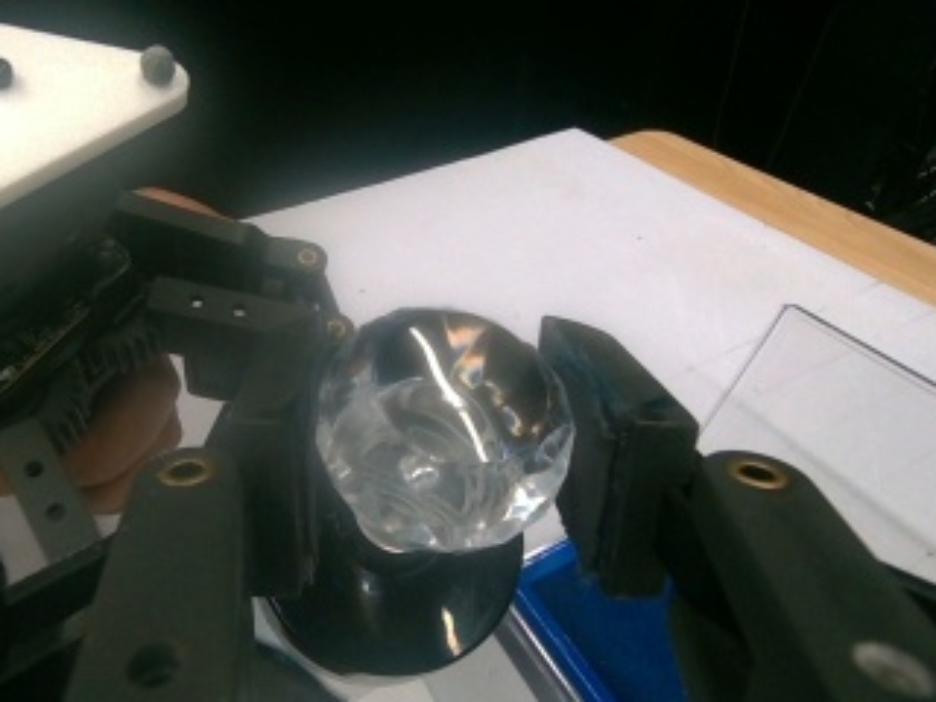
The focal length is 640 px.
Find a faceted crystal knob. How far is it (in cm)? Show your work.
Position in the image: (446, 416)
Opposite edges: (444, 311), (444, 551)
Size in pixels = 551 - 311 = 240 px
True size ≈ 3.4 cm
Depth = focal length · true size / size in pixels = 640 · 3.4 / 240 = 9.1 cm
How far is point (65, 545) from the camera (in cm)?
11.2
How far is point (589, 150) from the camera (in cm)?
52.6
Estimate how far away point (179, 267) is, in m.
0.162
